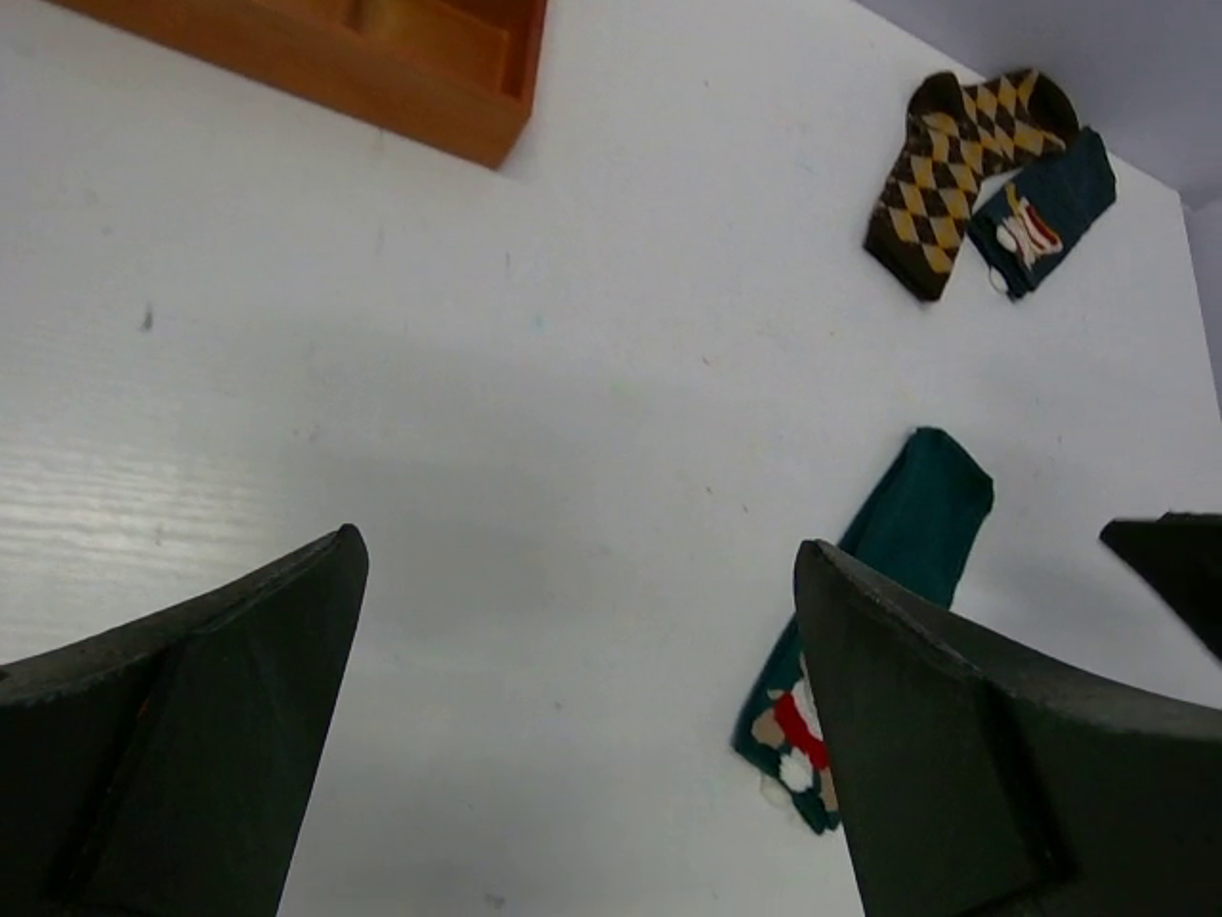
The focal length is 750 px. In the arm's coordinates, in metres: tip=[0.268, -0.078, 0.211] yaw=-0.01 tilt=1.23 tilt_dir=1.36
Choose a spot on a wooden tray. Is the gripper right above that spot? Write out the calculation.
Wooden tray: at (440, 71)
Spot straight below the gripper: (372, 622)
Error right in the image ≈ -0.005 m (measured parallel to the ground, though from here the point appears right of the landing spot)
Error up in the image ≈ 0.244 m
Image right, in the arm's axes = (cos(yaw), sin(yaw)) = (cos(-0.01), sin(-0.01)) = (1.000, -0.010)
Image up, in the arm's axes = (-sin(yaw), cos(yaw)) = (0.010, 1.000)
Move = error right × image right + error up × image up = -0.005 × (1.000, -0.010) + 0.244 × (0.010, 1.000) = (-0.003, 0.244) m
Target = tip + move = (0.268, -0.078) + (-0.003, 0.244) = (0.265, 0.166) m
Length of the move = √((-0.003)² + 0.244²) = 0.244 m
Lined up (within 0.02 m)? 0.244 ≥ 0.02, so no
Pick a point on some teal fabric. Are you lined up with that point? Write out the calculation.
Teal fabric: at (913, 530)
Spot straight below the gripper: (372, 622)
Error right in the image ≈ 0.324 m
Error up in the image ≈ 0.072 m
Image right, in the arm's axes = (cos(yaw), sin(yaw)) = (cos(-0.01), sin(-0.01)) = (1.000, -0.010)
Image up, in the arm's axes = (-sin(yaw), cos(yaw)) = (0.010, 1.000)
Move = error right × image right + error up × image up = 0.324 × (1.000, -0.010) + 0.072 × (0.010, 1.000) = (0.325, 0.069) m
Target = tip + move = (0.268, -0.078) + (0.325, 0.069) = (0.593, -0.009) m
Length of the move = √(0.325² + 0.069²) = 0.332 m
Lined up (within 0.02 m)? 0.332 ≥ 0.02, so no
